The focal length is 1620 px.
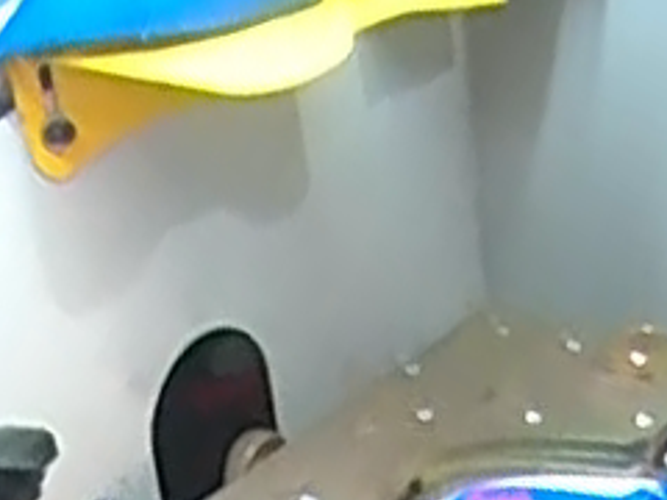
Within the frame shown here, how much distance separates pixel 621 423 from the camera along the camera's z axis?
0.69 metres

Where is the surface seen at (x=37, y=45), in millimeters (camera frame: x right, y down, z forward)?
(-108, -75, 611)

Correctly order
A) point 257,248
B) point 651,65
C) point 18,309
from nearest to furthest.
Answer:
point 18,309
point 257,248
point 651,65

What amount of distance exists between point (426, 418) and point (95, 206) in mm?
173

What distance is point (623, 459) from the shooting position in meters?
0.68

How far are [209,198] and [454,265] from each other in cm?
25.6

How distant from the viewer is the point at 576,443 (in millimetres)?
684

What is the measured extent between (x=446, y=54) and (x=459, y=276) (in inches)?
6.08

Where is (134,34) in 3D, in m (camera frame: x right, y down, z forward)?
(-0.071, -0.078, 0.593)

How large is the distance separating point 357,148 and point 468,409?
0.20m

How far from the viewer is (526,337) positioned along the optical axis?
770mm

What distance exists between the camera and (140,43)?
594mm

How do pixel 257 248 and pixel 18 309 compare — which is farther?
pixel 257 248

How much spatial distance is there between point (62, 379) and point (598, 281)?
374mm

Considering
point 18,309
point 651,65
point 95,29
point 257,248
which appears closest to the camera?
point 95,29

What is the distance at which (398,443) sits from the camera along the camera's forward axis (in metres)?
0.71

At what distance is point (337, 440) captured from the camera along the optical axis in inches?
28.22

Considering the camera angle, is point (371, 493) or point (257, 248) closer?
point (371, 493)

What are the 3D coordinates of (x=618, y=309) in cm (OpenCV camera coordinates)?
(16.7, 3.5, 94.4)

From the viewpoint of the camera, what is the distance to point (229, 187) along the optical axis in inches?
28.59

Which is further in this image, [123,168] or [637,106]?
[637,106]

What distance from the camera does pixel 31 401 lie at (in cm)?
66.5

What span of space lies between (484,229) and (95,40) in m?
0.39
